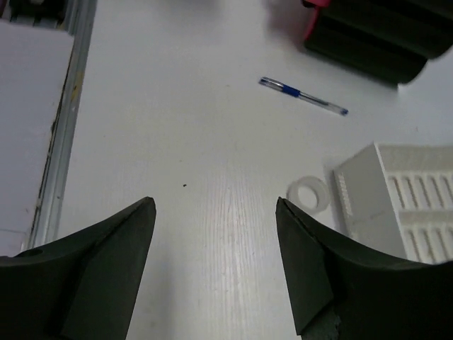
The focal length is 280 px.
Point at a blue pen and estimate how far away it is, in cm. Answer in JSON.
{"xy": [265, 81], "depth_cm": 43.6}
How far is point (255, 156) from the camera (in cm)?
39.0
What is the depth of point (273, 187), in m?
0.378
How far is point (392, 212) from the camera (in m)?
0.298
